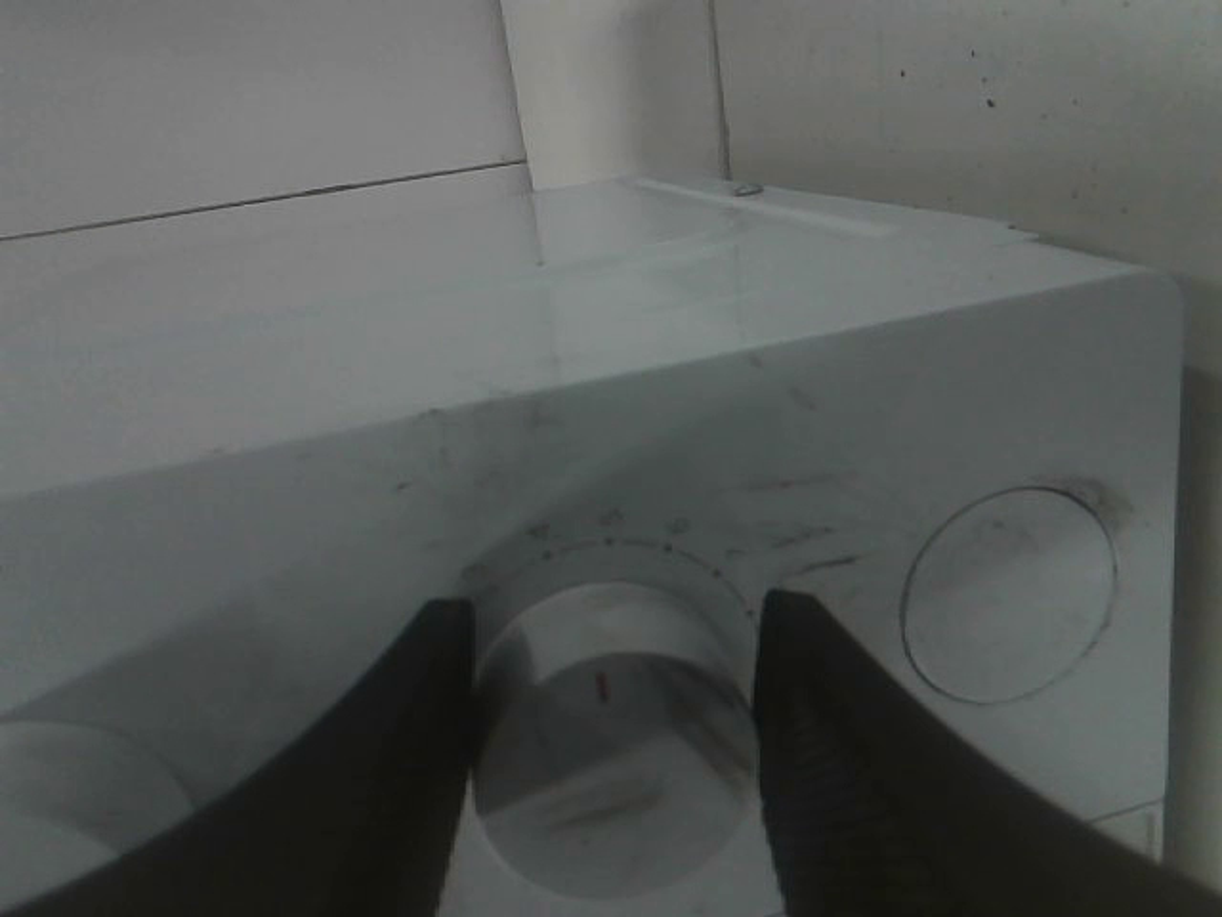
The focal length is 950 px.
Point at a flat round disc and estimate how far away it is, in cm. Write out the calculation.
Position in the image: (1011, 595)
Endpoints: (928, 684), (1088, 509)
Span in the image = √((1088 − 928)² + (684 − 509)²) = 237 px
Actual span ≈ 3.5 cm
Depth = focal length × actual span ÷ span in the image = 950 × 3.5 ÷ 237 = 14.0 cm
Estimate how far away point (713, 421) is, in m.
0.126
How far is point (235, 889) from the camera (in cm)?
6.1
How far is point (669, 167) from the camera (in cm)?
46.0
